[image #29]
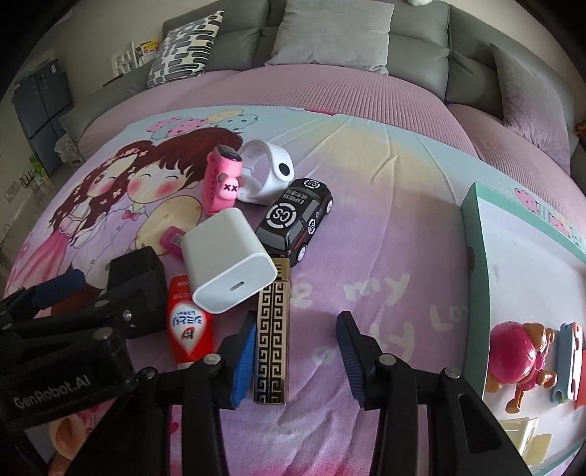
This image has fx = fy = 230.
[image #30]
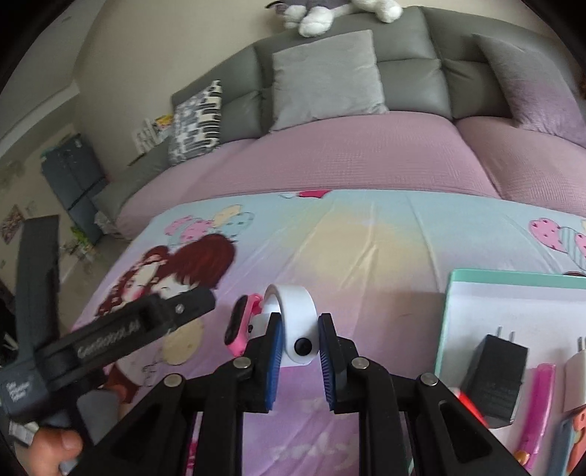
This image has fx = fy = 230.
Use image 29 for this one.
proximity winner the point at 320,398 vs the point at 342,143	point at 320,398
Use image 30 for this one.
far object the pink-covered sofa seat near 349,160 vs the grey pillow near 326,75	grey pillow
